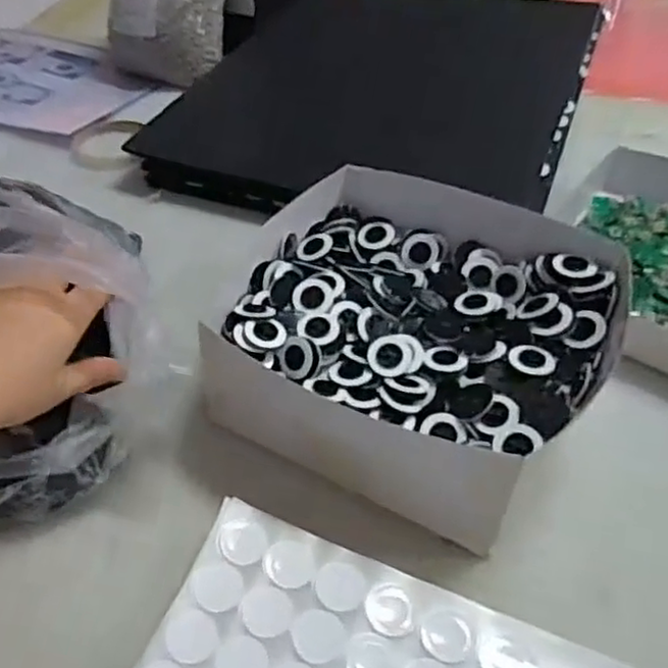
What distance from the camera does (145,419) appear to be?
441 mm

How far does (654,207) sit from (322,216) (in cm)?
30.3

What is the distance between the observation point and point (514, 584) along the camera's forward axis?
40.2cm

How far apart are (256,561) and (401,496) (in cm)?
9.5

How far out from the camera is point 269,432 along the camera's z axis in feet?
1.415

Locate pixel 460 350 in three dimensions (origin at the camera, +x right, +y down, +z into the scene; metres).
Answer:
(0.078, 0.011, 0.460)

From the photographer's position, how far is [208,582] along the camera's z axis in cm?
36.9

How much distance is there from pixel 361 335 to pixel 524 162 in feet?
0.957

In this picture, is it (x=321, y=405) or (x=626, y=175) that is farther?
(x=626, y=175)

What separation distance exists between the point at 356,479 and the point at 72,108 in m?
0.576

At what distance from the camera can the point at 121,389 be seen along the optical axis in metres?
0.442

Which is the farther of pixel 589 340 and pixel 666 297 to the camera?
pixel 666 297

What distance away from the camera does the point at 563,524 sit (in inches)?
17.19

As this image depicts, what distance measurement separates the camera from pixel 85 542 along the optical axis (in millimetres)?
413

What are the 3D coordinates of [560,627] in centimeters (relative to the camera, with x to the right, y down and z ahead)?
(11.6, 15.3, 38.3)

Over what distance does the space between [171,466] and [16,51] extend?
0.700 meters

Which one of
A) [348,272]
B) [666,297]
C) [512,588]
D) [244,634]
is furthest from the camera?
[666,297]

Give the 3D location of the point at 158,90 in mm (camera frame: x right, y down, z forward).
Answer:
(-206, -283, 810)

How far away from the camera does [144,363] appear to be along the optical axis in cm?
44.6

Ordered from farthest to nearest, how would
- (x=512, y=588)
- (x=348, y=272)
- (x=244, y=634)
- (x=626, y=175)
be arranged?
1. (x=626, y=175)
2. (x=348, y=272)
3. (x=512, y=588)
4. (x=244, y=634)

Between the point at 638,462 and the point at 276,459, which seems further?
the point at 638,462

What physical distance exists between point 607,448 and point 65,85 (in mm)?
703

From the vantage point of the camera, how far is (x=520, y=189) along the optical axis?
642 millimetres
